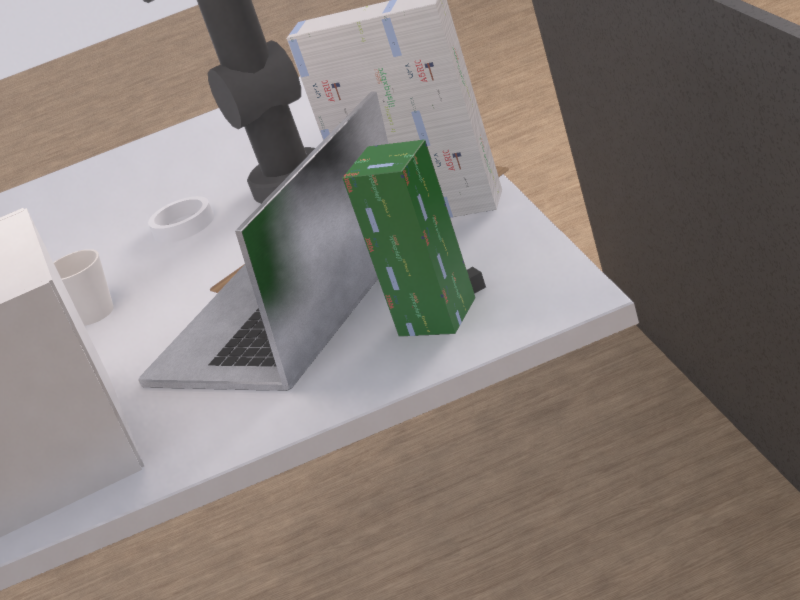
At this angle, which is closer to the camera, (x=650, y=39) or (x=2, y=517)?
(x=2, y=517)

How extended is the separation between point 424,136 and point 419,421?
41.06 inches

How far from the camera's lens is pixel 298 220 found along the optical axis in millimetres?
1458

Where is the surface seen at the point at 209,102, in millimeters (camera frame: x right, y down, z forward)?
(-681, -706, 4728)

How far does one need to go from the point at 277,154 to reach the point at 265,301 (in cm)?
54.5

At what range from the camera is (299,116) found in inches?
87.64

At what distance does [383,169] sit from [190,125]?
1.04m

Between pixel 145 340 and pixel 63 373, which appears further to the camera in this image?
pixel 145 340

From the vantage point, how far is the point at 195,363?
1.57 meters

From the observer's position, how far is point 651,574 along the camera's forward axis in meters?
2.06

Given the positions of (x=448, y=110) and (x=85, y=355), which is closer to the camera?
(x=85, y=355)

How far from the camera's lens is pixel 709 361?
7.542ft

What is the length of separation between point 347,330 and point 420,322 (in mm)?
112

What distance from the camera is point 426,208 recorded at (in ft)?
4.66

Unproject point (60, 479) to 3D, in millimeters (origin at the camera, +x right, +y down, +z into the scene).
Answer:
(-358, 189, 1394)

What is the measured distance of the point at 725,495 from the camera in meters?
2.16

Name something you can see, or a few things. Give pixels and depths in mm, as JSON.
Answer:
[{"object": "box", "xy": [410, 238], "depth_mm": 1417}, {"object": "cup", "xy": [86, 284], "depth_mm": 1742}]

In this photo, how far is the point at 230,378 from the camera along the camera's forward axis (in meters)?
1.51
